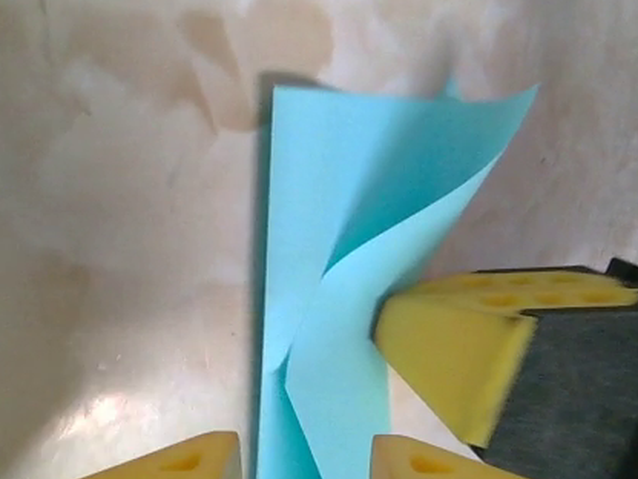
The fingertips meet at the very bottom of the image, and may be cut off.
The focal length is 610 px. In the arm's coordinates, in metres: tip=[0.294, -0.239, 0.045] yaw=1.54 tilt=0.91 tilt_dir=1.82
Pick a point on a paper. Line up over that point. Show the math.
Paper: pixel (374, 175)
Where the gripper would land: (171, 398)
Offset right in the picture ≈ 0.059 m
Offset up in the picture ≈ 0.037 m
Picture right, in the arm's axes = (cos(yaw), sin(yaw)) = (cos(1.54), sin(1.54)) = (0.031, 1.000)
Picture up, in the arm's axes = (-sin(yaw), cos(yaw)) = (-1.000, 0.031)
Move = offset right × picture right + offset up × picture up = 0.059 × (0.031, 1.000) + 0.037 × (-1.000, 0.031) = (-0.035, 0.060) m
New position = tip + move = (0.294, -0.239) + (-0.035, 0.060) = (0.259, -0.179) m
Length of the move = √((-0.035)² + 0.060²) = 0.069 m
Lined up before moving (within 0.02 m)? 0.069 ≥ 0.02, so no
